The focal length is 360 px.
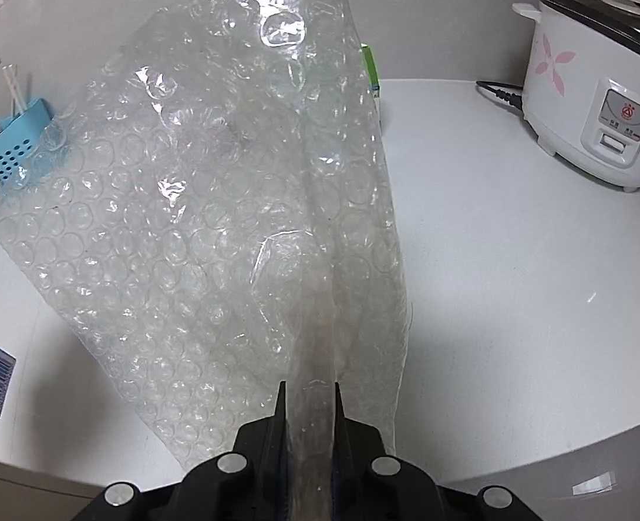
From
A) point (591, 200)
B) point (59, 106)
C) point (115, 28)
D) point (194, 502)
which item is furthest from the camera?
point (59, 106)

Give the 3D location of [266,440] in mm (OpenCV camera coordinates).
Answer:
(-13, 44, 81)

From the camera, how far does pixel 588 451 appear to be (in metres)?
0.188

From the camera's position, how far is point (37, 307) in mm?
322

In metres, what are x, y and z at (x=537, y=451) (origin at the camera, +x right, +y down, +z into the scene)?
(0.158, 0.130, 0.197)

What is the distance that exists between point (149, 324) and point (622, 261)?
421 mm

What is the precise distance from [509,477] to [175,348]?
226mm

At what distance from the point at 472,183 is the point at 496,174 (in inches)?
1.55

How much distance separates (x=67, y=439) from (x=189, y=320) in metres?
0.230

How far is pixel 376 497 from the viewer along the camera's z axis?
2.57 inches

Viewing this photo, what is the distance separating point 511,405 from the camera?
8.71 inches

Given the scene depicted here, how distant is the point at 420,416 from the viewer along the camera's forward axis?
0.742ft

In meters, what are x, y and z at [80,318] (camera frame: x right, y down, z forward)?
(-0.110, 0.023, 0.139)

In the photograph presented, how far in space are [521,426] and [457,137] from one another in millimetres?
344

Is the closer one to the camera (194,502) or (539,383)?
(194,502)

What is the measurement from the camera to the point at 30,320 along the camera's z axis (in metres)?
0.312

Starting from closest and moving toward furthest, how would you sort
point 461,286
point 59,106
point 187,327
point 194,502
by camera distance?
1. point 194,502
2. point 187,327
3. point 461,286
4. point 59,106

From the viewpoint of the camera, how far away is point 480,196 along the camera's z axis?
0.351 metres

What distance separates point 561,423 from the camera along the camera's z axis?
0.206 meters

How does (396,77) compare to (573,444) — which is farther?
(396,77)

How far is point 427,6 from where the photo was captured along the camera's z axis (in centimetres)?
42.4

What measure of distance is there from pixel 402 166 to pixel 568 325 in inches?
9.35

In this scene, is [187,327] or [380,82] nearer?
[187,327]
